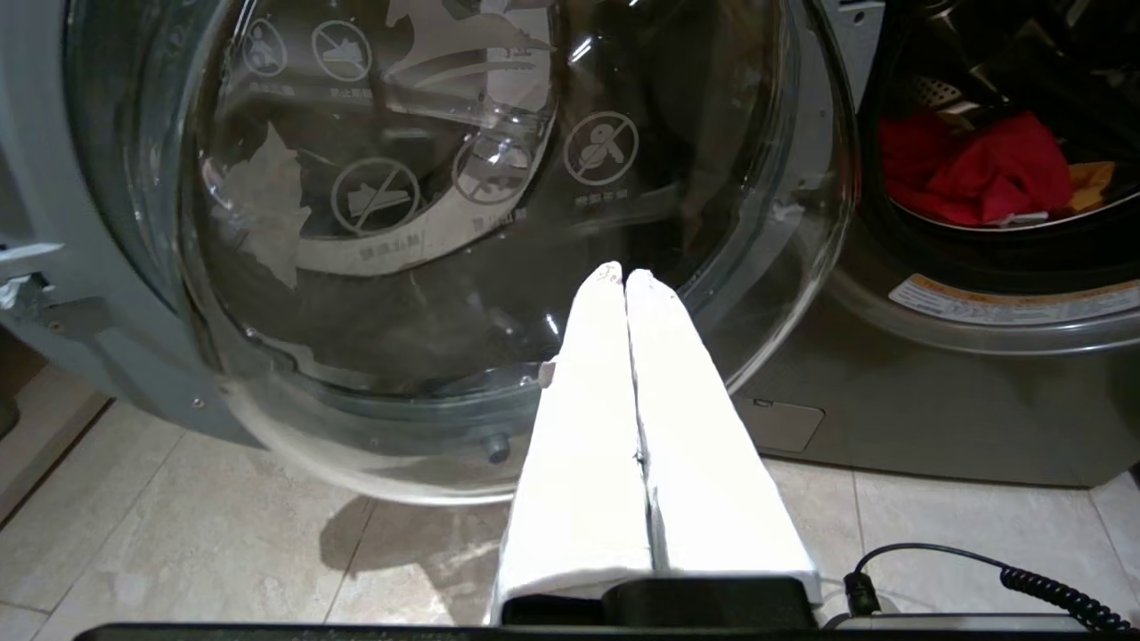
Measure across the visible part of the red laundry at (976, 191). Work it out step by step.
Physical size ≈ 10.6 cm
Edges: (976, 132), (976, 225)
Apparent size = 225 - 132 = 93 px
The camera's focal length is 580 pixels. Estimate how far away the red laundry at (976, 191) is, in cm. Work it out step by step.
Distance = focal length × physical size / apparent size = 580 × 10.6 / 93 = 66.1 cm
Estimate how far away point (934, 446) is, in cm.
74.9
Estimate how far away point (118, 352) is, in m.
0.331
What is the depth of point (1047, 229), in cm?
62.9
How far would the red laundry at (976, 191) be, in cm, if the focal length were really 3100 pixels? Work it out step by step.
Distance = focal length × physical size / apparent size = 3100 × 10.6 / 93 = 353.3 cm
